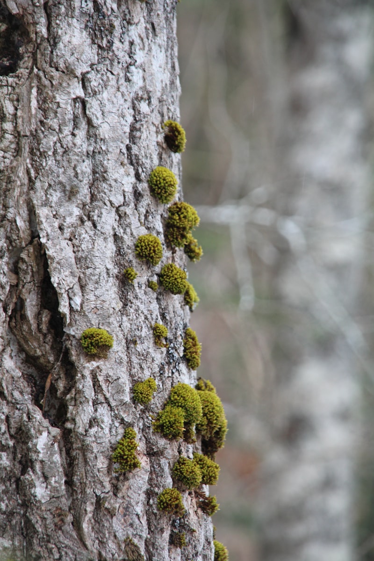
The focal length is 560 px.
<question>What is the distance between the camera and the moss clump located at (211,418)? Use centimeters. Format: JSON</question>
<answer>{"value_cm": 37.1}</answer>
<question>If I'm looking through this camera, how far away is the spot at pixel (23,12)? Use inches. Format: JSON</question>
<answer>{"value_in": 12.8}</answer>
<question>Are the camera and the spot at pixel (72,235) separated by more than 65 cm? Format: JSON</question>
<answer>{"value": false}</answer>
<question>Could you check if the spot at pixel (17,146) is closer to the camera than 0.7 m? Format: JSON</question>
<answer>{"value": true}</answer>
